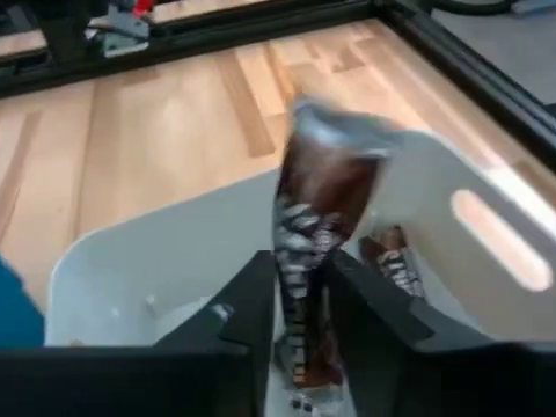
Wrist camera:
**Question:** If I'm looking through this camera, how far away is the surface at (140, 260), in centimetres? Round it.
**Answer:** It's about 19 cm away.

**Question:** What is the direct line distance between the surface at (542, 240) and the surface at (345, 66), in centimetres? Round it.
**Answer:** Looks like 30 cm.

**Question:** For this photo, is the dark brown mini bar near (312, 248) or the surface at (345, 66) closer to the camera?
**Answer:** Looks like the dark brown mini bar near (312, 248).

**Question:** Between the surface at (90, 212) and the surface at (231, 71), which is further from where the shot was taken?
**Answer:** the surface at (231, 71)

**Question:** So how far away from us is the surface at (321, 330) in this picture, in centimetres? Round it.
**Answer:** Maybe 11 cm.

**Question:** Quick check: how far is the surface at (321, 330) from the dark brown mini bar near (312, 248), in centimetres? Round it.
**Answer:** It's about 3 cm.

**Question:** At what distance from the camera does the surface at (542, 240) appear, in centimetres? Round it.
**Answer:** About 15 cm from the camera.

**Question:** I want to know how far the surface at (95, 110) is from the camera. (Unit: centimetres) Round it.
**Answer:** It's about 38 cm away.

